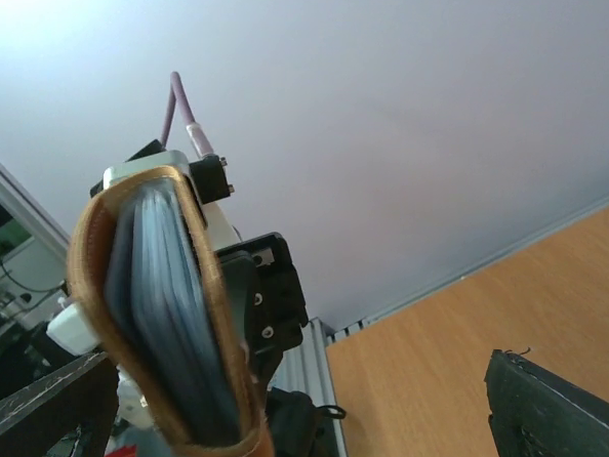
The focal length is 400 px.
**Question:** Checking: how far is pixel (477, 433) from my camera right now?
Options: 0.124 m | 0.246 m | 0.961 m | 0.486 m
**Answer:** 0.486 m

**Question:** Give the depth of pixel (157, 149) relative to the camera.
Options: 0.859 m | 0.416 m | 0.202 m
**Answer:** 0.202 m

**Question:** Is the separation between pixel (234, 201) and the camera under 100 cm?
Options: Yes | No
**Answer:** Yes

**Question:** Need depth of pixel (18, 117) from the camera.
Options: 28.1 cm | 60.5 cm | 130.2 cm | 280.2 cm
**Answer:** 60.5 cm

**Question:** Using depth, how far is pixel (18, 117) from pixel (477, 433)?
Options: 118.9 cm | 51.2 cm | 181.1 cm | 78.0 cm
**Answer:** 78.0 cm

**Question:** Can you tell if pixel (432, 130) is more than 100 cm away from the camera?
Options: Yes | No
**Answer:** No

